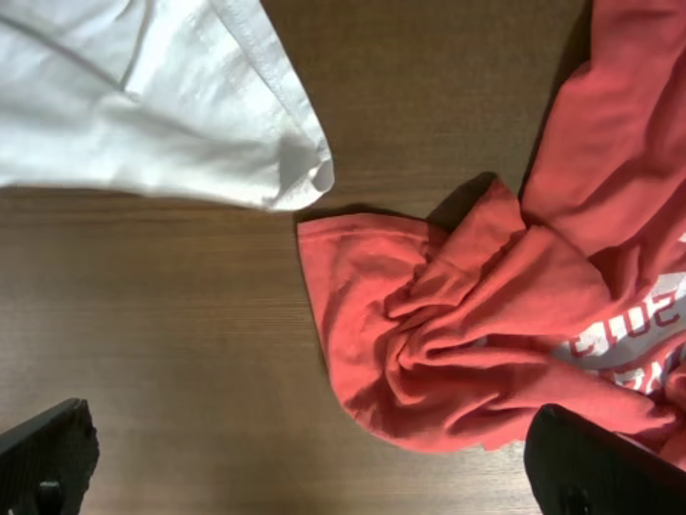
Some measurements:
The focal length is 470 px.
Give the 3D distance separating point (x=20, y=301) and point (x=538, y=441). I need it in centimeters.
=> about 39.1 centimeters
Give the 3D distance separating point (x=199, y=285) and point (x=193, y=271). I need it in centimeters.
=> about 1.2 centimeters
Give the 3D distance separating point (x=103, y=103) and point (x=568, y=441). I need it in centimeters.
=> about 34.1 centimeters
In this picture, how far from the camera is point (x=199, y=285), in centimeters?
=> about 34.5 centimeters
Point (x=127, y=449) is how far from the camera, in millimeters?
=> about 381 millimeters
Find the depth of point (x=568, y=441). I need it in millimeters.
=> about 84 millimeters
